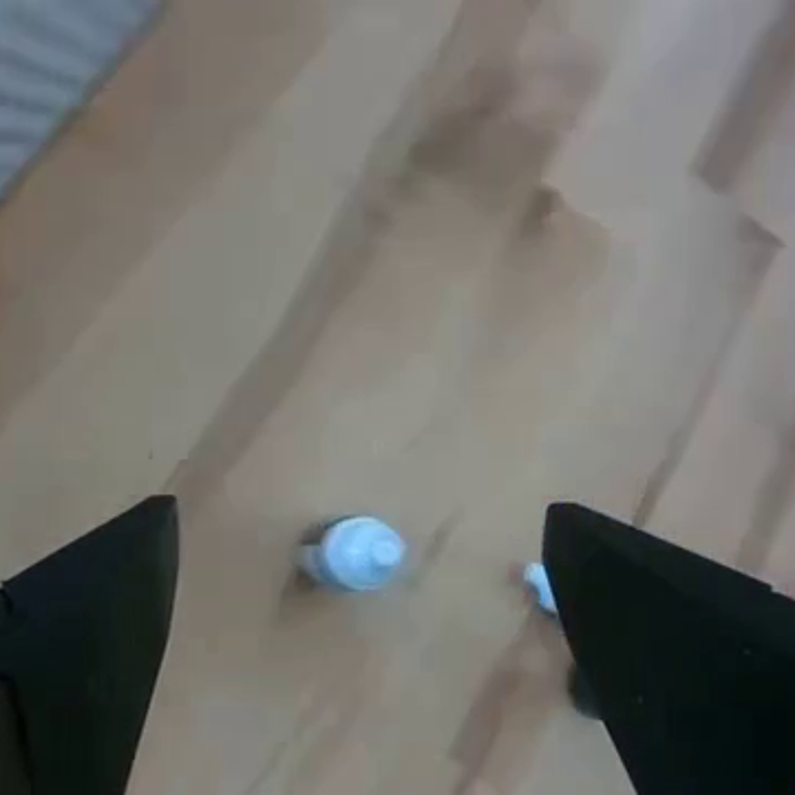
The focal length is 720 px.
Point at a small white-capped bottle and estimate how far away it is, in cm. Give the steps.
Location: (356, 550)
Edges: (353, 517), (353, 590)
Size in pixels = 590 - 517 = 73 px
Actual size: about 1.7 cm
Distance from the camera = focal length * actual size / size in pixels = 720 * 1.7 / 73 = 16.8 cm
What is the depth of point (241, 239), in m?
0.217
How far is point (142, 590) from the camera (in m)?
0.088
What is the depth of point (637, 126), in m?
0.258
